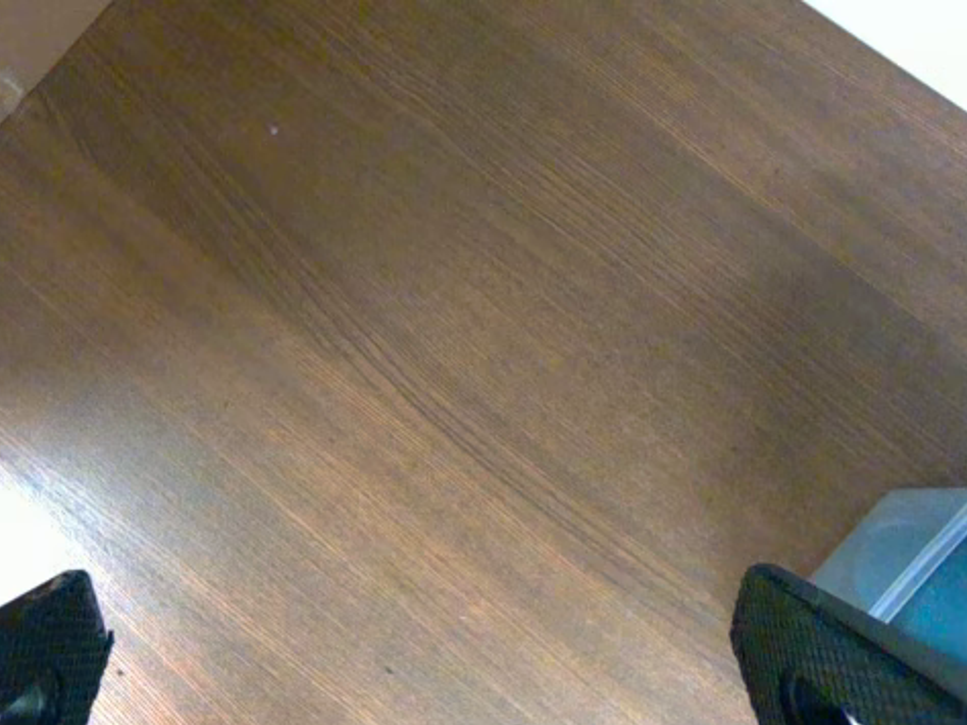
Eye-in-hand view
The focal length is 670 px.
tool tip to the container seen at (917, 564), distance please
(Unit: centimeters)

32.4

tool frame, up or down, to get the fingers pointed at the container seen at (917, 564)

down

